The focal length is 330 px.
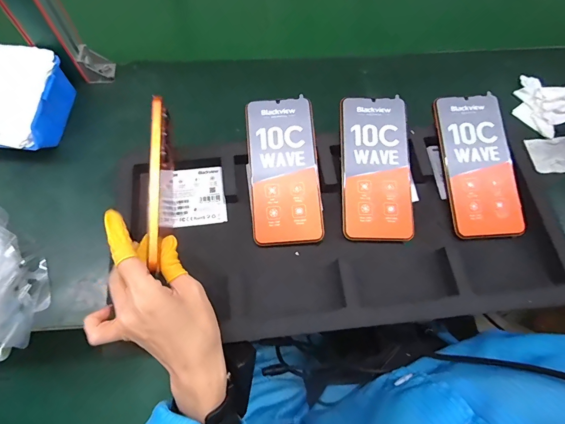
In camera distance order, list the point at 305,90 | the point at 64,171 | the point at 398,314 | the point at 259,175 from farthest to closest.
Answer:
the point at 305,90 > the point at 64,171 > the point at 259,175 > the point at 398,314

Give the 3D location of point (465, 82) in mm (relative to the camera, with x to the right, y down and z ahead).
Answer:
(272, -195, 511)

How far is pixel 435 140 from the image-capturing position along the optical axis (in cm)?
41.0

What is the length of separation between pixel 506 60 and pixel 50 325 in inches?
29.15

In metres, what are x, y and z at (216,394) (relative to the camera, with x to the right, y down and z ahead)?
(-0.054, 0.147, 0.271)

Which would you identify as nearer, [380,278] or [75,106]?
[380,278]

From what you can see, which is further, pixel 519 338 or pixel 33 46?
pixel 33 46

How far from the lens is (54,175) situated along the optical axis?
0.423 m

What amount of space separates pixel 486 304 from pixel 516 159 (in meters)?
0.177

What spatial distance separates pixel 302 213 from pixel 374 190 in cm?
8.7

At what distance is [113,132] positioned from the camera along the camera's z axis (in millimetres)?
449

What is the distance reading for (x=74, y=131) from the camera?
1.469 ft

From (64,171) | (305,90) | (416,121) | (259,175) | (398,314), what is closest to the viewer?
(398,314)

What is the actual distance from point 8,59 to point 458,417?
60.1cm

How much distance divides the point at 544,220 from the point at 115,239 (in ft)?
1.446

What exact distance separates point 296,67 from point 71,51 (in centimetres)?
32.2

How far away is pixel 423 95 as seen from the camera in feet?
1.795

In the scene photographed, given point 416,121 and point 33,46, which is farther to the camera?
point 416,121

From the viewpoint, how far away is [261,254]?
1.220ft

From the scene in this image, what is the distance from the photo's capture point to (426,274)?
0.362 metres

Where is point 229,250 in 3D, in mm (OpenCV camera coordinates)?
(-59, 42, 367)

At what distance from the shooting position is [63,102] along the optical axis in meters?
0.434

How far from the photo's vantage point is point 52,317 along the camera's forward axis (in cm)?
37.0
